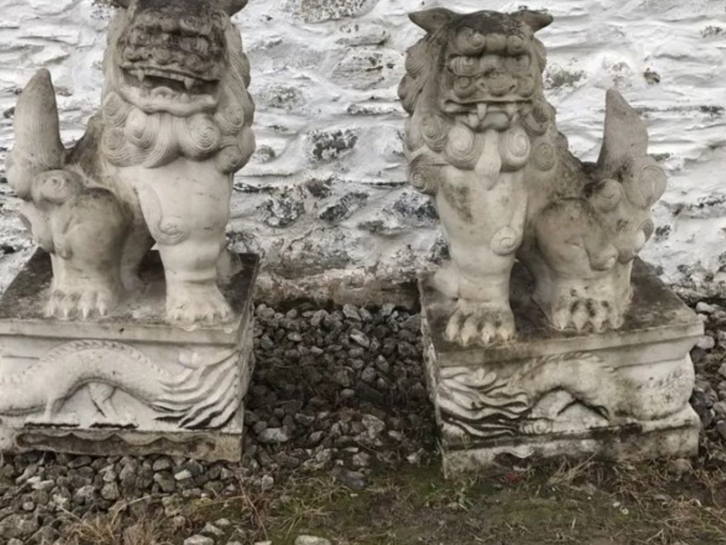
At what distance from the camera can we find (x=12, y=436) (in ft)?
7.77

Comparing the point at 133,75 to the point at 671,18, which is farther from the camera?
the point at 671,18

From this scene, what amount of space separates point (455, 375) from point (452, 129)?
654 millimetres

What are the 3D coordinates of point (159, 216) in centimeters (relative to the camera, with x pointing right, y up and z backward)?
(-51, 14, -208)

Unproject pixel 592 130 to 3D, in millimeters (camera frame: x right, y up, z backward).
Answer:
(850, 525, -3097)

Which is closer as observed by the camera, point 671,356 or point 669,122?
point 671,356

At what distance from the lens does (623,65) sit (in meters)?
3.02

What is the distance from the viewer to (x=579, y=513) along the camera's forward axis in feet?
7.08

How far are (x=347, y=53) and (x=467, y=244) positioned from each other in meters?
1.14

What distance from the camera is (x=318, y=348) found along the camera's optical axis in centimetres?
303

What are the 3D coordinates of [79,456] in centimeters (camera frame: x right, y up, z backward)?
(-81, -52, -240)

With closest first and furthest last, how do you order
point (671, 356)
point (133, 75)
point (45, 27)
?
1. point (133, 75)
2. point (671, 356)
3. point (45, 27)

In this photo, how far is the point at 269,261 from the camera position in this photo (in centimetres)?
328

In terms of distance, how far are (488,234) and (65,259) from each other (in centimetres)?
111

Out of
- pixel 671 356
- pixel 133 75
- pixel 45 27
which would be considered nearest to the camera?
pixel 133 75

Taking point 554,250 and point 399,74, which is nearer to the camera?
point 554,250

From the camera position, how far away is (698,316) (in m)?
2.28

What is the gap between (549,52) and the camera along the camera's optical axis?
3.03 metres

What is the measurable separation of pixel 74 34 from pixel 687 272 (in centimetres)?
250

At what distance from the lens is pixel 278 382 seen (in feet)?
9.09

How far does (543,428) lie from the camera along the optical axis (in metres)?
2.30

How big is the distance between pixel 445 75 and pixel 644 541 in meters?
1.22

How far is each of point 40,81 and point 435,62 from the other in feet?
3.34
